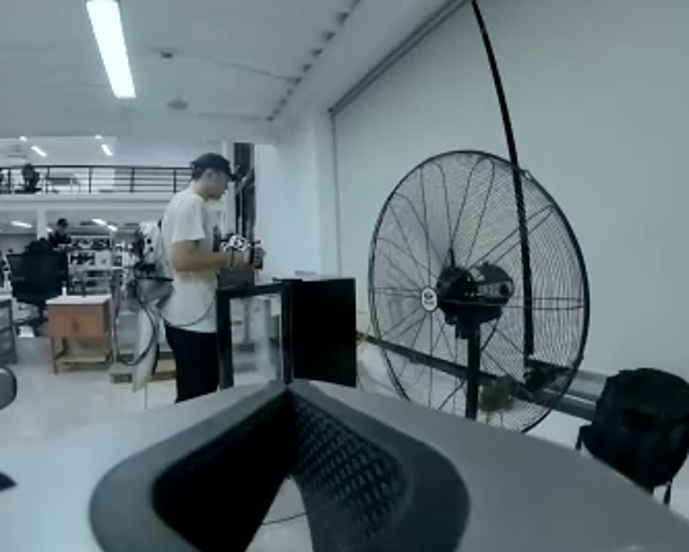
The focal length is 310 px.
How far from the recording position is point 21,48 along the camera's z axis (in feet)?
4.19

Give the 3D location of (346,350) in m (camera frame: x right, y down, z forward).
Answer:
(0.015, 0.395, 1.666)

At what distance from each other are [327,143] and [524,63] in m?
1.97

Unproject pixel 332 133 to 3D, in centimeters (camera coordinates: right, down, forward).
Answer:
(-9.5, -140.1, 288.3)

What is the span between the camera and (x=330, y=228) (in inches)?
115.94

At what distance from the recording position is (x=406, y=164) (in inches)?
82.46

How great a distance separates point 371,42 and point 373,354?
2.31 meters

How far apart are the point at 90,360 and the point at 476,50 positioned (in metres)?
4.18

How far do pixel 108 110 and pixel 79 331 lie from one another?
253.7 cm

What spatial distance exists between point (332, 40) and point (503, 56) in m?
1.48

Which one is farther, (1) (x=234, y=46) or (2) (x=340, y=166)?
(2) (x=340, y=166)

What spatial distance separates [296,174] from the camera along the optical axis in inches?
127.37

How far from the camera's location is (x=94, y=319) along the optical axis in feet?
8.56

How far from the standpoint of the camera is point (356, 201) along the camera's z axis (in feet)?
8.80

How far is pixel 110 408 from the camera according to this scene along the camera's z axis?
1.98 metres

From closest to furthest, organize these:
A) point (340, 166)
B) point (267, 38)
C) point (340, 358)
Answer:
point (340, 358) → point (267, 38) → point (340, 166)

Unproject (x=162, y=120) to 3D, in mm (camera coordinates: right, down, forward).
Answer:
(-2128, -1818, 3007)

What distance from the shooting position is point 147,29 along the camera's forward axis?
5.286 ft

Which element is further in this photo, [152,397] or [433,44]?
[152,397]

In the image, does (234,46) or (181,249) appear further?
(234,46)

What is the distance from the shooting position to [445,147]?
5.836 ft

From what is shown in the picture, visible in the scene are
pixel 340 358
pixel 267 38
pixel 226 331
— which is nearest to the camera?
pixel 226 331

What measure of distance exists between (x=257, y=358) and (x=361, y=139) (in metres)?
1.98
